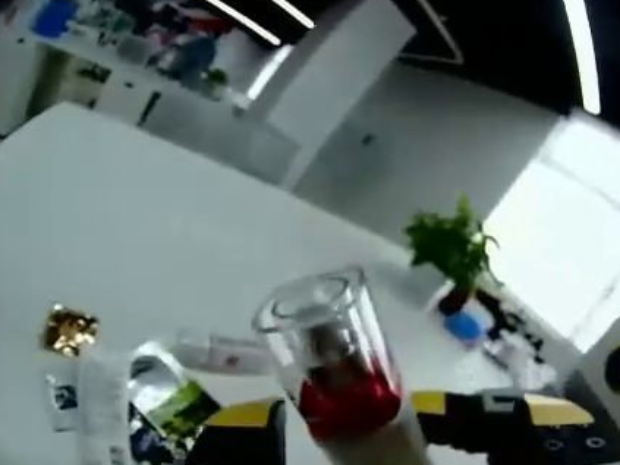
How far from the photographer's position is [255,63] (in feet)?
18.046

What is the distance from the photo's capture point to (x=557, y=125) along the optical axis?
6.174ft

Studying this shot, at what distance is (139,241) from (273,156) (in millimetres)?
1585

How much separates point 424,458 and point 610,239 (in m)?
2.430

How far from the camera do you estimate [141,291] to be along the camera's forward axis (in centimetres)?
36.4

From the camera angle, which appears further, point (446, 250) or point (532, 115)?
point (532, 115)

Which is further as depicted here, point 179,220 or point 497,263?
point 497,263

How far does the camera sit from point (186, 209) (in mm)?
638

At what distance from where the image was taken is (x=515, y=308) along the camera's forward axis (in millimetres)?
1372

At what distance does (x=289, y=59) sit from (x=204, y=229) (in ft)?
8.447

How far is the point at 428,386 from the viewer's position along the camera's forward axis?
51.6cm

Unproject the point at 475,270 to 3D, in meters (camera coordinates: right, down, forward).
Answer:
(0.566, 0.126, 0.956)

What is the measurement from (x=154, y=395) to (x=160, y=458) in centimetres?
6.6

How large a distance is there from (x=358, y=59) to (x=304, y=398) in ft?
9.706

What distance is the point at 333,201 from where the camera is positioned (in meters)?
3.400

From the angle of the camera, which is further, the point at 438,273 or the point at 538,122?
the point at 538,122

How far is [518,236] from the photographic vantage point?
197.0cm

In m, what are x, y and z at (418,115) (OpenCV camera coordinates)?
(1.042, -1.231, 2.902)

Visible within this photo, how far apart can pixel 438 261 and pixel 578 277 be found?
1.565m

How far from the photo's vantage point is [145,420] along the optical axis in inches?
8.48

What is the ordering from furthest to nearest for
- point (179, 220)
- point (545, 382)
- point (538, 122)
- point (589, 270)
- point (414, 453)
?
1. point (538, 122)
2. point (589, 270)
3. point (545, 382)
4. point (179, 220)
5. point (414, 453)

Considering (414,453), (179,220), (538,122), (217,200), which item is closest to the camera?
(414,453)

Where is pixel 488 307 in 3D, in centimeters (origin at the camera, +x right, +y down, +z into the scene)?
(73.0, 30.4, 110.5)
